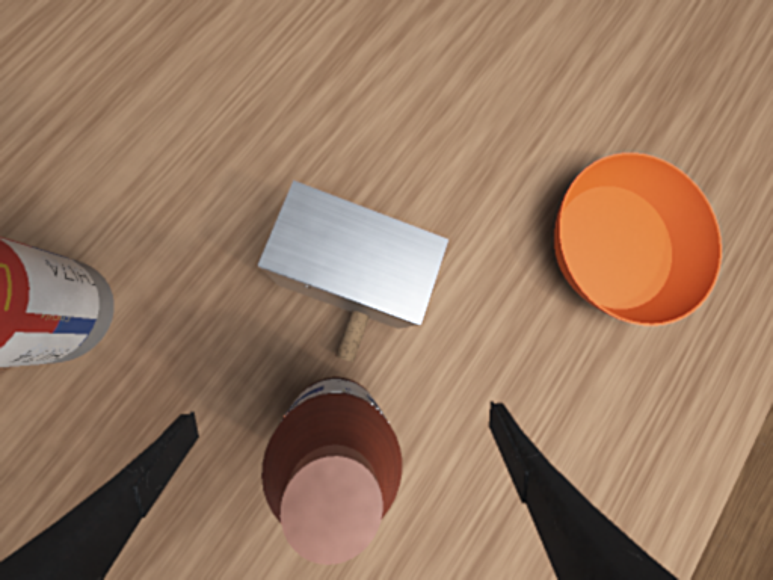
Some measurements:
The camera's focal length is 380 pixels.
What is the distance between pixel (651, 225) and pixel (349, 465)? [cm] 27.6 cm
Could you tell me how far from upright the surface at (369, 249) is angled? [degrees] 90 degrees
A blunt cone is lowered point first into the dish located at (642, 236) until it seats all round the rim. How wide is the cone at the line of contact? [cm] 11.1 cm
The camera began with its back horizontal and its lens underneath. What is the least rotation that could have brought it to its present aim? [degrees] 11 degrees
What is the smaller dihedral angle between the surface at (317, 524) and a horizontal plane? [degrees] 0 degrees
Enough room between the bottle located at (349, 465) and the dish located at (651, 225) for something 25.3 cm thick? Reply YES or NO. NO
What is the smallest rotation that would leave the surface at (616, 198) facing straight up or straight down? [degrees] 0 degrees
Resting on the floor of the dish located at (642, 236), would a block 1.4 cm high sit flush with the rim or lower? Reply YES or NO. YES
